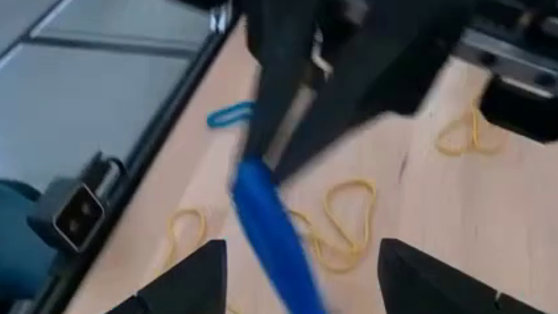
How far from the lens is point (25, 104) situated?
1879 millimetres

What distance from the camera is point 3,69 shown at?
2.091m

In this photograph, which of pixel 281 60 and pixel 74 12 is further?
pixel 74 12

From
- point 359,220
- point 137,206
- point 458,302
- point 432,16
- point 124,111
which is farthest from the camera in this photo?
point 124,111

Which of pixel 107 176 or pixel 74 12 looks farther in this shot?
pixel 74 12

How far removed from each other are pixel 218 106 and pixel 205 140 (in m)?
0.052

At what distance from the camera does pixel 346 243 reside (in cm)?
34.0

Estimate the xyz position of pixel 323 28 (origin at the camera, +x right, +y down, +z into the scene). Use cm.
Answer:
(1.5, -4.2, 14.5)

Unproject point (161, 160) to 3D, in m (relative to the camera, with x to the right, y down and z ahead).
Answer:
(-0.116, 0.004, 0.422)

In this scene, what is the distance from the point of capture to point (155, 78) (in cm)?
191.5

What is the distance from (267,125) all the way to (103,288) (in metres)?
0.267

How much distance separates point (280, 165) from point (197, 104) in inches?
14.14

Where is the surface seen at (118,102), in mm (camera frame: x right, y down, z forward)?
(-687, -232, 1831)

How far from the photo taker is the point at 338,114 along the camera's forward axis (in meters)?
0.130

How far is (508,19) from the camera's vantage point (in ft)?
0.482

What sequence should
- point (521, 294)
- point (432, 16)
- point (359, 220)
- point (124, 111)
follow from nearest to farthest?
point (432, 16) < point (521, 294) < point (359, 220) < point (124, 111)

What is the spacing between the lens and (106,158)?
38.6cm

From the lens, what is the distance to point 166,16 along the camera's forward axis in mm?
2263

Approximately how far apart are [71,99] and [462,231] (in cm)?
189.0

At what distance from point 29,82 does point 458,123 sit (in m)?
2.089

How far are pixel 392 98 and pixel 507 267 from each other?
0.238 m

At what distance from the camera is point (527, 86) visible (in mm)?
162

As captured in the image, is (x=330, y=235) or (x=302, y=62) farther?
(x=330, y=235)
